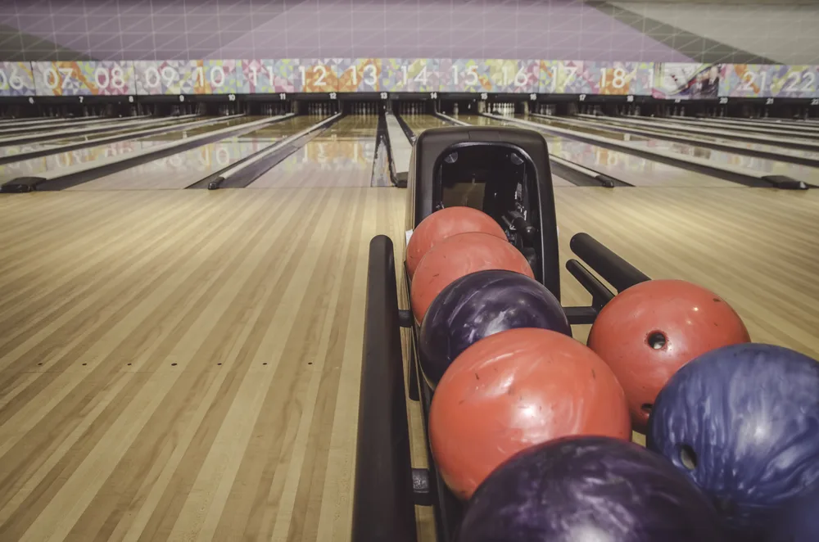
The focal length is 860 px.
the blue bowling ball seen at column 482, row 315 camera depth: 115.5 cm
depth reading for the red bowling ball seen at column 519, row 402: 100.9 cm
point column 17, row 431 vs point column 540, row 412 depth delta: 27.0 cm
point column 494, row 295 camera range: 116.9 cm
